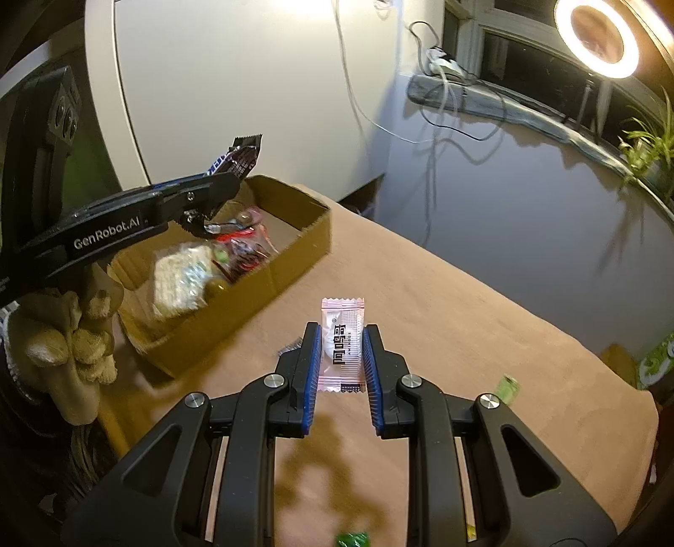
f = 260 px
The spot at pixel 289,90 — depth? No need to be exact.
37cm.

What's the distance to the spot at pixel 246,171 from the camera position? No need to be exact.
17cm.

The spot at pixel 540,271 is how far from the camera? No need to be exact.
56cm.

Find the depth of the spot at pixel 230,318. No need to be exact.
24cm.

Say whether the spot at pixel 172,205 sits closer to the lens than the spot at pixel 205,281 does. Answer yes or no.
Yes.

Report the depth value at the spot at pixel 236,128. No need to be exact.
34cm.

